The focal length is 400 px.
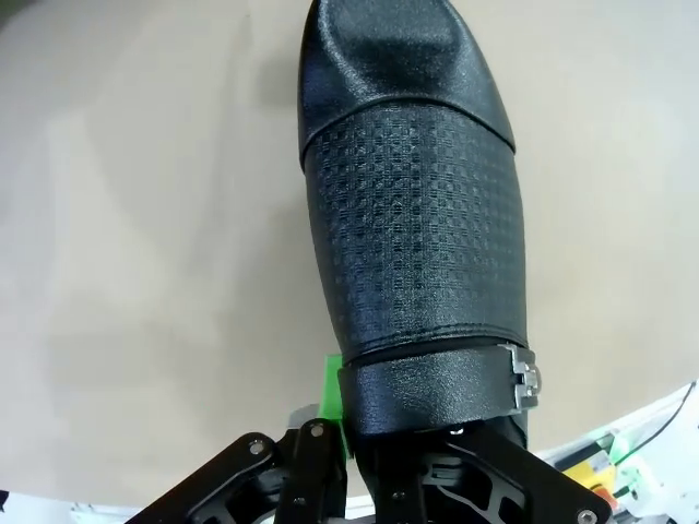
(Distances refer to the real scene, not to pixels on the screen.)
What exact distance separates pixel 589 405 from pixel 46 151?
37.3 cm

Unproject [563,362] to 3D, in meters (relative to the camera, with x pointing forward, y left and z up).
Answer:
(0.223, -0.132, -0.059)

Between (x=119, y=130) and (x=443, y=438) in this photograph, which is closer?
(x=443, y=438)

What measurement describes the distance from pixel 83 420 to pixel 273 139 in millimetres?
218

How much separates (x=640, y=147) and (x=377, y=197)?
177 mm

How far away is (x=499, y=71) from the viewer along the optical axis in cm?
16.0

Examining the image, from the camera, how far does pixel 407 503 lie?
0.255ft

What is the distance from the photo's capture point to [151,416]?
20.8 cm

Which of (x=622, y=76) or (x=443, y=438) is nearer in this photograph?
(x=443, y=438)

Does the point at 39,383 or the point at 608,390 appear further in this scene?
the point at 608,390

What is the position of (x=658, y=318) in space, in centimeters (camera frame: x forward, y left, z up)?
(22.2, -21.6, -3.5)

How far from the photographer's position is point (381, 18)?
121 mm

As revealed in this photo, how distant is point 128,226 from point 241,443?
124mm

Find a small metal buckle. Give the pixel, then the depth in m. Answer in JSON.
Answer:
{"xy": [526, 382], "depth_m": 0.113}

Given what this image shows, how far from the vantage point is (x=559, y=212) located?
7.36 inches

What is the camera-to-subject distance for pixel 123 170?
15.9 centimetres

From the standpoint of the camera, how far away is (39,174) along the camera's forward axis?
0.501ft

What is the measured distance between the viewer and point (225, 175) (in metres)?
0.166
